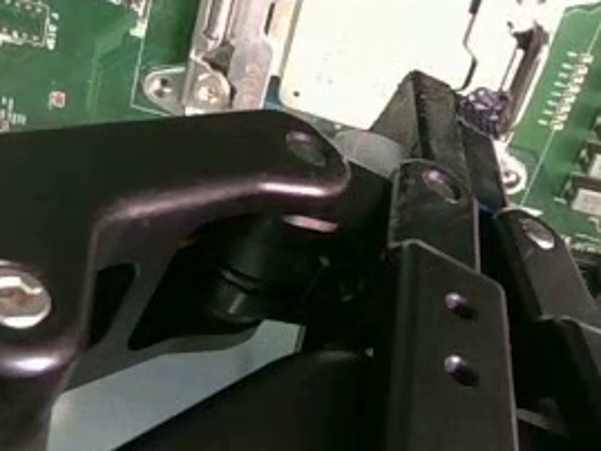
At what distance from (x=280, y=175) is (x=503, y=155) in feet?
0.446

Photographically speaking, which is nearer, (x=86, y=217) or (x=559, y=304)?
(x=86, y=217)

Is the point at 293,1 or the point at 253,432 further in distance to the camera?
the point at 293,1

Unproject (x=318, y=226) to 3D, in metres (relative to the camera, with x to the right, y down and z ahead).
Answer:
(0.002, 0.000, 0.112)

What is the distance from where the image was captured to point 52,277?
0.077 metres

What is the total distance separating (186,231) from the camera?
100 millimetres

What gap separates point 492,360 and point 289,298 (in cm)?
3.3

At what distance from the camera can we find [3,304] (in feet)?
0.238

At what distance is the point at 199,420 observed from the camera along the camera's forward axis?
78 millimetres

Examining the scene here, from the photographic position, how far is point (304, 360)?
0.293 feet

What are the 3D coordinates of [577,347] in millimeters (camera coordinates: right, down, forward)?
(31, 14, 97)

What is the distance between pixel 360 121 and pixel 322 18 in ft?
0.092

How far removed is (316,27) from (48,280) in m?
0.142

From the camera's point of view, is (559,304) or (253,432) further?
(559,304)

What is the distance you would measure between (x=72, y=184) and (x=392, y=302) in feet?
0.114

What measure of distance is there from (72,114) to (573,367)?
0.558ft

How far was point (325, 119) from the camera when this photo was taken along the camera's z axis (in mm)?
226

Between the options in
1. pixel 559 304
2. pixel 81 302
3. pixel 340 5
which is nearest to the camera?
pixel 81 302

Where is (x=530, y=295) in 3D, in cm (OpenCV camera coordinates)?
(2.9, 0.9, 10.8)

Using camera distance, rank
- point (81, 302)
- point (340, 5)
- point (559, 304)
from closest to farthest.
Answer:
point (81, 302) → point (559, 304) → point (340, 5)

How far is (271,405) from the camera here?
0.082 m

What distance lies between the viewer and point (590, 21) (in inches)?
8.24

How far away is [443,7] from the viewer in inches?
7.98
